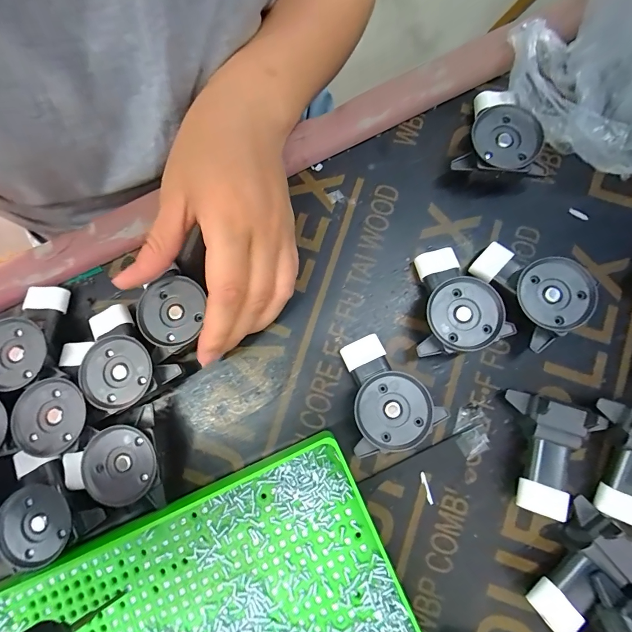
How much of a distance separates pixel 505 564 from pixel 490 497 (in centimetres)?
3.8

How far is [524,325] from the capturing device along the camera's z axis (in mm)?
206

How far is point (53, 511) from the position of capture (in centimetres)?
19.8

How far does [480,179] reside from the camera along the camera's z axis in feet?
0.753

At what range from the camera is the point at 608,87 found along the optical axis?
0.743 feet

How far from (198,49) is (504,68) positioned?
201 mm

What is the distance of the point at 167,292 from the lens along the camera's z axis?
0.698 feet

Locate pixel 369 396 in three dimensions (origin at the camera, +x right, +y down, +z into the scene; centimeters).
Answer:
(3.1, 4.6, 19.8)

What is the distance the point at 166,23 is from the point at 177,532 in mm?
280

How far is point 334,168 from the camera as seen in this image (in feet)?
0.814

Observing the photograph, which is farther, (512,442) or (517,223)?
(517,223)

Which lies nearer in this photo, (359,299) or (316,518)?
(316,518)

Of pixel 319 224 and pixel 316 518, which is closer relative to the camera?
pixel 316 518

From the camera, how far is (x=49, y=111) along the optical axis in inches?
7.60

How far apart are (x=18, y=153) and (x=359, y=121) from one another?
0.680 ft

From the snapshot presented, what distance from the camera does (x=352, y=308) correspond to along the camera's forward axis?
0.232 meters

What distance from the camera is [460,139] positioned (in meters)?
0.244

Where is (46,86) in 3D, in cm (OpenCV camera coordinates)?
(-14.3, -12.2, 18.5)

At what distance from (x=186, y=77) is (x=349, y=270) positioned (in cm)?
15.1

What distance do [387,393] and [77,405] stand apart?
17.9cm

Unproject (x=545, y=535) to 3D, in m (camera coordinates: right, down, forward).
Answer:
(0.139, 0.133, 0.211)
